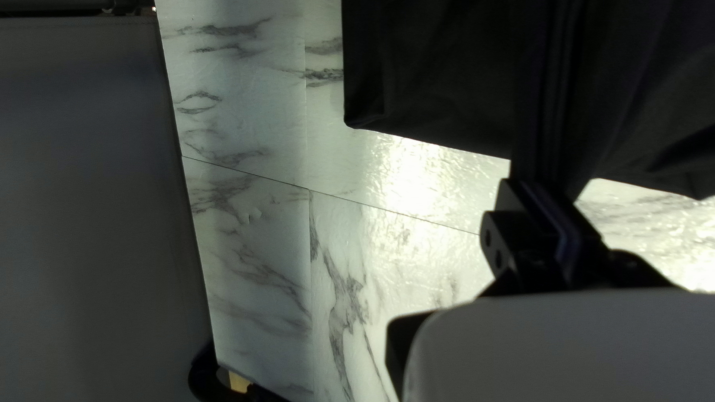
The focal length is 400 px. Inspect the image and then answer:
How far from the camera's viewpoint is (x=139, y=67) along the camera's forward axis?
1.243 ft

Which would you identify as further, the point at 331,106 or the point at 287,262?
the point at 287,262

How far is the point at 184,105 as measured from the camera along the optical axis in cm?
38.8

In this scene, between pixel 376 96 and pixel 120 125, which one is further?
pixel 120 125

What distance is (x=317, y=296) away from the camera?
41.3 cm

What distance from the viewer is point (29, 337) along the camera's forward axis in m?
0.359

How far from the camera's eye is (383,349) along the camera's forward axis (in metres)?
0.400

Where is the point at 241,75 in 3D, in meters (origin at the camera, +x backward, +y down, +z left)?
(-0.342, -0.116, 0.100)

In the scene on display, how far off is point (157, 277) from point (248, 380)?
191mm

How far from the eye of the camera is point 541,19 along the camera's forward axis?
140 mm

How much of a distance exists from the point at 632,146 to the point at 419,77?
131 millimetres

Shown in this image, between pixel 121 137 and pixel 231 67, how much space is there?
13.3 centimetres

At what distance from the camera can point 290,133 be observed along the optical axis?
344 millimetres

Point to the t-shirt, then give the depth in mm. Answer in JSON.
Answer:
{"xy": [439, 82], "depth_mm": 265}

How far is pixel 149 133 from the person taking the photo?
40.5cm

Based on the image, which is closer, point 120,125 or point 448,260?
point 448,260

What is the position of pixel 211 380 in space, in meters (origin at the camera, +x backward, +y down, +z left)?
(-0.550, 0.232, 0.202)
